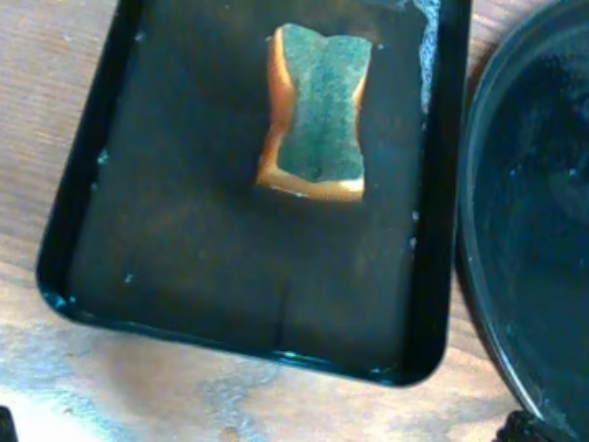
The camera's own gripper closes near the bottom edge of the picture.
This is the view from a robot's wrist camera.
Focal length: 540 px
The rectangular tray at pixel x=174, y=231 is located 0.19 metres from the end effector's fingertips.
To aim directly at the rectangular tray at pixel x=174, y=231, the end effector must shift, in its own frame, down.
